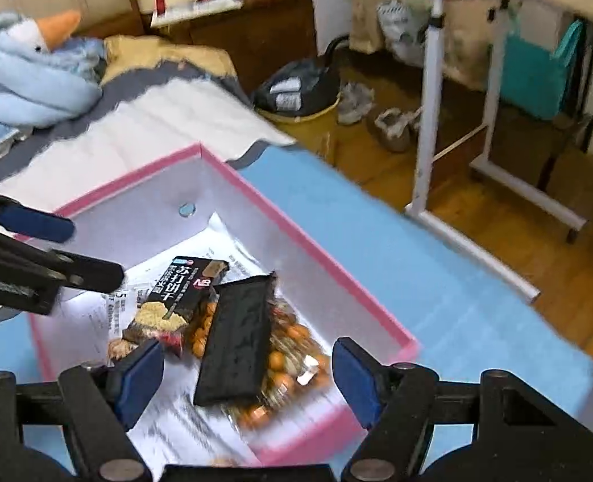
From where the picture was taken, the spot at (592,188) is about 1.13 meters away.
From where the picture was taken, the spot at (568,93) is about 1.18 meters away.
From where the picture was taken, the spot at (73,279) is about 0.19 meters away.
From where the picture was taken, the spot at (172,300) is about 0.36 meters away.
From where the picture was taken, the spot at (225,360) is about 0.31 meters away.
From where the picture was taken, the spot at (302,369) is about 0.31 meters away.
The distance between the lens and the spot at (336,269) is 0.29 meters.
